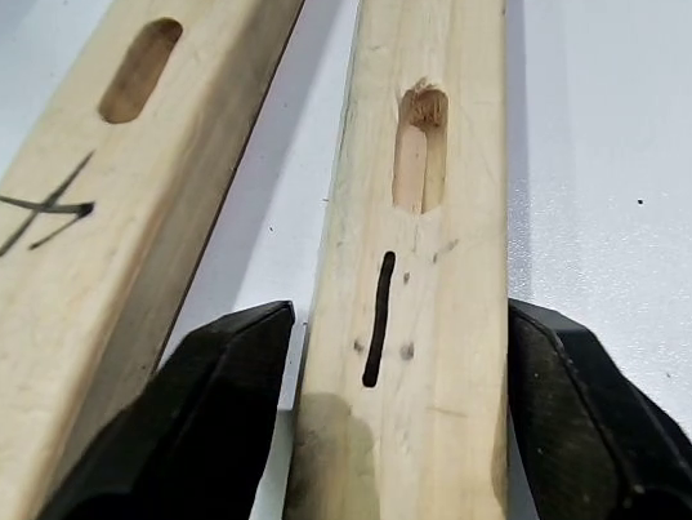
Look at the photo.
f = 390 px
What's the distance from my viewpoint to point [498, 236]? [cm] Approximately 8.4 cm.
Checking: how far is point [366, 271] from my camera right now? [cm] Approximately 8.7 cm.
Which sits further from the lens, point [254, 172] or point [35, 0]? Point [35, 0].
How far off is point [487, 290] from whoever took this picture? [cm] Approximately 7.8 cm.
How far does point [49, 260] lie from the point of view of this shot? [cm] Approximately 8.8 cm.
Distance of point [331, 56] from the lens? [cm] Approximately 13.8 cm.
